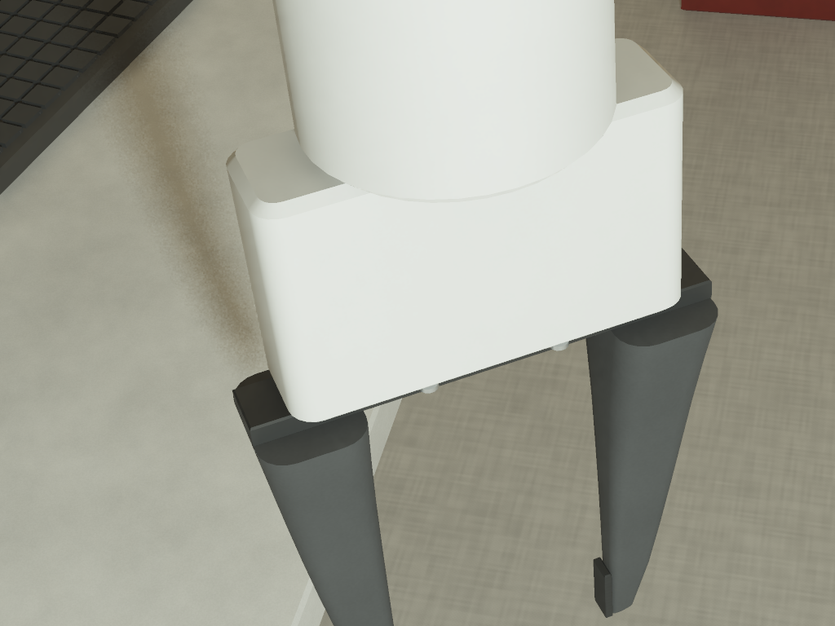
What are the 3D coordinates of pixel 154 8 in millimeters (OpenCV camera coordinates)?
(-160, -186, 983)

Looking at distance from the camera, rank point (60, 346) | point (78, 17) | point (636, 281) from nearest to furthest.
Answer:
1. point (636, 281)
2. point (60, 346)
3. point (78, 17)

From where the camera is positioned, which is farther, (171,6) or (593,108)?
(171,6)

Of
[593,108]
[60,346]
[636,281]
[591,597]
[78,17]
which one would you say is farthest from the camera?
[591,597]

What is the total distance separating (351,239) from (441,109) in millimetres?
45

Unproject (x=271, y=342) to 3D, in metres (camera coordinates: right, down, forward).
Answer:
(-0.033, 0.007, 0.369)

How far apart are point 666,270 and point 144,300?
46.5 cm

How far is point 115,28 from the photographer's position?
0.96m

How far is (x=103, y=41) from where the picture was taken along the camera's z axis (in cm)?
95.4

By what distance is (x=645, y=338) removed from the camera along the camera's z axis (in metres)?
0.40

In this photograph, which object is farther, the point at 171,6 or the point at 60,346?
the point at 171,6

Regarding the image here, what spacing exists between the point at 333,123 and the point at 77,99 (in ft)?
2.06

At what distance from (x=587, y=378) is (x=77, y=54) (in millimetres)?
792

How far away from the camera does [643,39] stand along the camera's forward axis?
6.706 ft

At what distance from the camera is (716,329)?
1.65 meters

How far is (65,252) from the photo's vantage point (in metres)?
0.84

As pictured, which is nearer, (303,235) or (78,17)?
(303,235)

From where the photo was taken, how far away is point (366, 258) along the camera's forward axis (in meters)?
0.35

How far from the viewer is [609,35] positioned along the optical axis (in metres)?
0.33

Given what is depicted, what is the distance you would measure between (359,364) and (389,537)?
1131 millimetres

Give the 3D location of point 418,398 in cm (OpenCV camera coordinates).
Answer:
(0.1, 8.5, 160.9)

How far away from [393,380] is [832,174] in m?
1.53

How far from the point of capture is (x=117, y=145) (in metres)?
0.91
